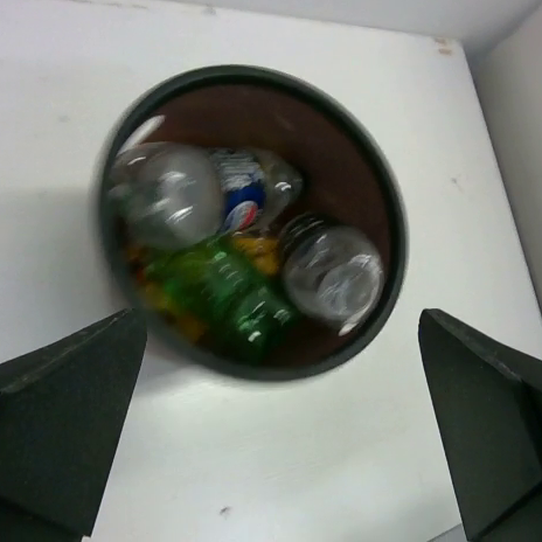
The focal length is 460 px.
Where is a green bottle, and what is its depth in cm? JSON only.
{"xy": [214, 282], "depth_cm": 29.7}
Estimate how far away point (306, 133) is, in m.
0.318
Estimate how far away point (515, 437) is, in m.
0.083
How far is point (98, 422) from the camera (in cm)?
11.6
